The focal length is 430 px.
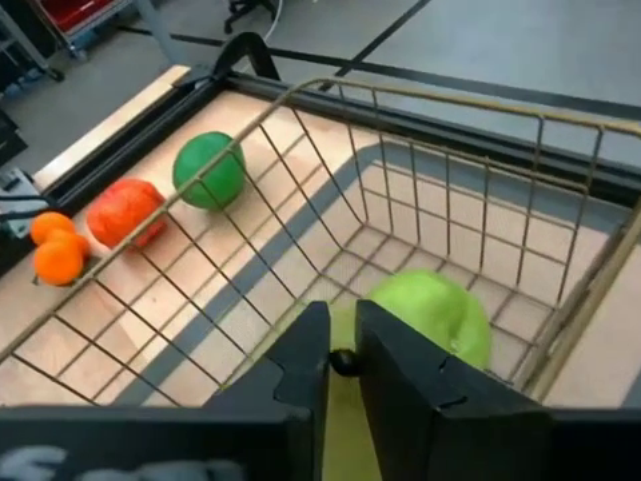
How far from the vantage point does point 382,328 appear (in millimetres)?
87

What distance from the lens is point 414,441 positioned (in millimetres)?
67

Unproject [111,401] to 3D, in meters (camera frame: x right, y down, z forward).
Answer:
(-0.166, 0.128, 0.330)

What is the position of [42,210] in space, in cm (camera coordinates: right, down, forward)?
(-34.3, -3.7, 51.0)

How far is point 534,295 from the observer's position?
0.28 meters

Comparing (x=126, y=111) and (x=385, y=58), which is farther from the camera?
(x=385, y=58)

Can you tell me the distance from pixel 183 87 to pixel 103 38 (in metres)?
4.14

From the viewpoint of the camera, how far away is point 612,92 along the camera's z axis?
5.068 ft

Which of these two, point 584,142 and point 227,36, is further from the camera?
point 227,36

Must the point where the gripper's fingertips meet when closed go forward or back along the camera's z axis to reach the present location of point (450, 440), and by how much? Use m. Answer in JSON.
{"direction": "back", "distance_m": 0.055}

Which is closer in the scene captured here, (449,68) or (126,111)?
(126,111)

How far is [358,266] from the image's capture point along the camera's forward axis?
339 mm

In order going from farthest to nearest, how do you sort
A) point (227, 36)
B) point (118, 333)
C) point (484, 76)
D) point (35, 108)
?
point (35, 108) → point (227, 36) → point (484, 76) → point (118, 333)

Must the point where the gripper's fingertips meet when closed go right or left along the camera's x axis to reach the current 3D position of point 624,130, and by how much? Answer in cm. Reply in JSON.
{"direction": "right", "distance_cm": 12.1}

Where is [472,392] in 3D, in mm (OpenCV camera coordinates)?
(21, 22, 62)

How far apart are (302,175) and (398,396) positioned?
371mm

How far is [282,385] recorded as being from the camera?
0.206ft

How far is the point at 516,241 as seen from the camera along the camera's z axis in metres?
0.31

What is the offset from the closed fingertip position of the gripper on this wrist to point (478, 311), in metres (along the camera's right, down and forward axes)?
(0.080, 0.019, 0.127)

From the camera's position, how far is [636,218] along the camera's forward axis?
0.16 metres

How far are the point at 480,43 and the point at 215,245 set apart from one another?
6.517ft

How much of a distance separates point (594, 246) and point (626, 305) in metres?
0.04

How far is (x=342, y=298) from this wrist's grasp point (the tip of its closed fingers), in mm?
217

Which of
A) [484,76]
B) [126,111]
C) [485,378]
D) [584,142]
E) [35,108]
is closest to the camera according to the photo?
[485,378]

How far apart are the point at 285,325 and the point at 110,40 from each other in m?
4.38

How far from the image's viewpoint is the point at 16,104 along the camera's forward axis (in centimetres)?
351.9

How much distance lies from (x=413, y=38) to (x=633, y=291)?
2.21 metres
